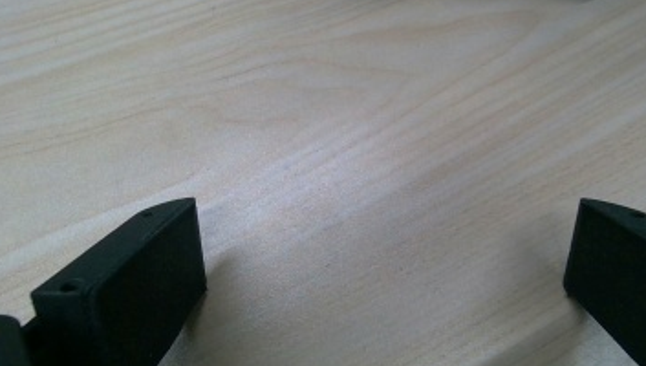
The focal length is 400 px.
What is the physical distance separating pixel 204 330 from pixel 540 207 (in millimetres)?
100

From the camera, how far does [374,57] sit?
149 millimetres

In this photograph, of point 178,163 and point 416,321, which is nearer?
point 416,321

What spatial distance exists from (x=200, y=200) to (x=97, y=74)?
71 mm

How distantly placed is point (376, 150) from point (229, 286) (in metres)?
0.06

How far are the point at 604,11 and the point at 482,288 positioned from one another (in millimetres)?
130

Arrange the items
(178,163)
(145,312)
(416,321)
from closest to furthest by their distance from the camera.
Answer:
(145,312), (416,321), (178,163)

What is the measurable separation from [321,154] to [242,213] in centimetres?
3.1

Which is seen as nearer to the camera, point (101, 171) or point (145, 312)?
point (145, 312)

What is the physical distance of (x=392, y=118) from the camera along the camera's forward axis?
0.14m

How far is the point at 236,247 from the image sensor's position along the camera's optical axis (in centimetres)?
11.5

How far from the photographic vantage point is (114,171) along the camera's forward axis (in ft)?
0.43

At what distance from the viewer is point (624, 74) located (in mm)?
139

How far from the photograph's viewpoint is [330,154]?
0.13 meters

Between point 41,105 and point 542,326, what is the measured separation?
176mm

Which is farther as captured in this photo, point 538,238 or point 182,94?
point 182,94

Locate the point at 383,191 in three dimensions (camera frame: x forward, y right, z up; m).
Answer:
(0.122, 0.019, -0.003)

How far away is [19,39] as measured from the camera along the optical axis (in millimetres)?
165

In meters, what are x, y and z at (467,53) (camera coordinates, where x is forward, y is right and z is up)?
(0.147, 0.054, 0.048)

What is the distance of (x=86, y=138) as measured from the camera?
139 millimetres

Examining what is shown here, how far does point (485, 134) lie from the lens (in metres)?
0.13

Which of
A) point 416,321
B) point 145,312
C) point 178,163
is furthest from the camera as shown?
point 178,163

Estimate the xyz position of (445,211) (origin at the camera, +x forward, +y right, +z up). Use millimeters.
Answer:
(117, 37, -9)
